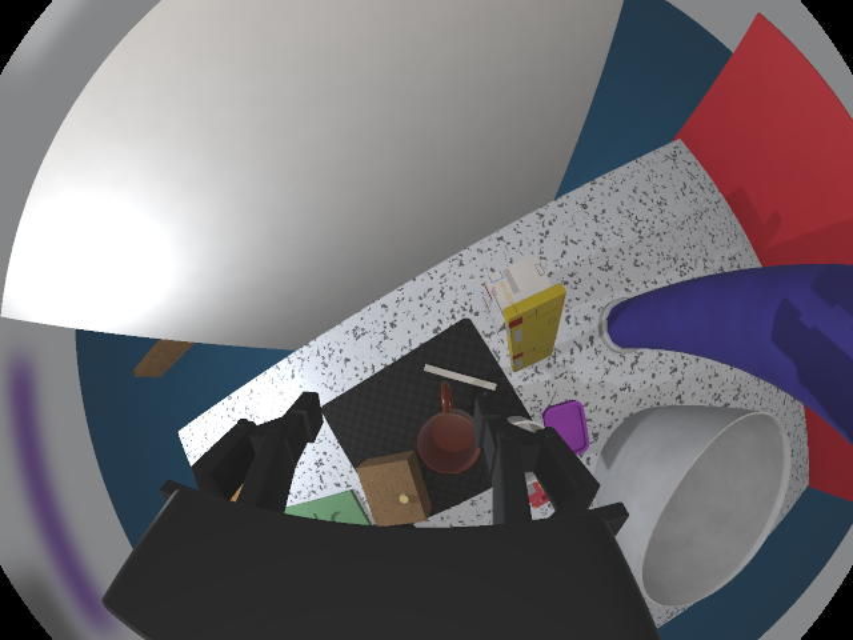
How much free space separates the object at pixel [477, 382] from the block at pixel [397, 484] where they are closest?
0.132 m
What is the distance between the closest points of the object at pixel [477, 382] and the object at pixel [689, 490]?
0.209 m
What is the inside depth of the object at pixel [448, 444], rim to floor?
0.075 m
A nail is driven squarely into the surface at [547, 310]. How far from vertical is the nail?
70 degrees
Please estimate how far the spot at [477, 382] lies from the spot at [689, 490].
0.461 m
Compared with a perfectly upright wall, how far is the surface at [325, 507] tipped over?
89 degrees
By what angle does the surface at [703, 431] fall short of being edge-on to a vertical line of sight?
1 degree
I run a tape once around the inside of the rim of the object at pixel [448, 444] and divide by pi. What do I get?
0.082 m
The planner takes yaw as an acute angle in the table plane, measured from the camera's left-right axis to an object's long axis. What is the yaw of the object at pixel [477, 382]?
16 degrees
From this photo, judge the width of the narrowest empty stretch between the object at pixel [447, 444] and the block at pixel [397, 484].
0.033 m
